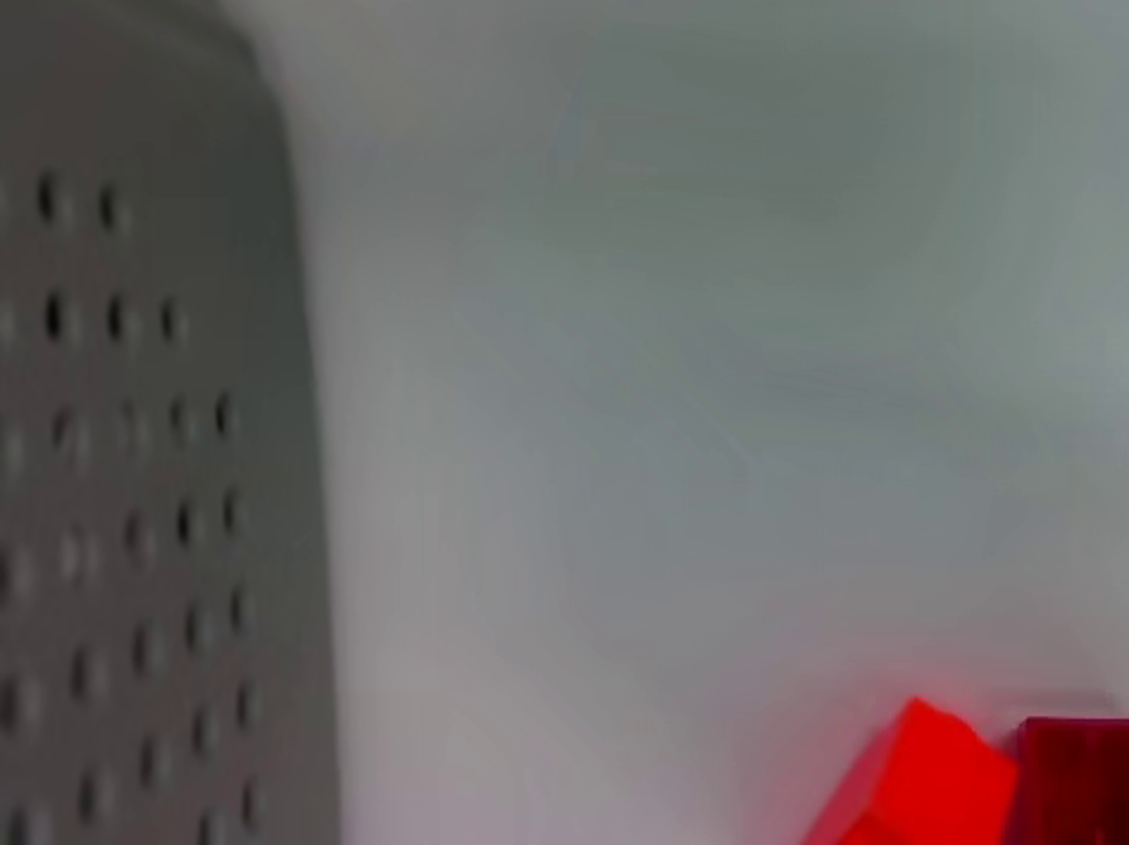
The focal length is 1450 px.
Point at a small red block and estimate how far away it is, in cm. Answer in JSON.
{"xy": [930, 784], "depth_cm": 17.5}
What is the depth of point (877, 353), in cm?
19.1
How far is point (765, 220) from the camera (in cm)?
19.3
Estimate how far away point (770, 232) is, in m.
0.193
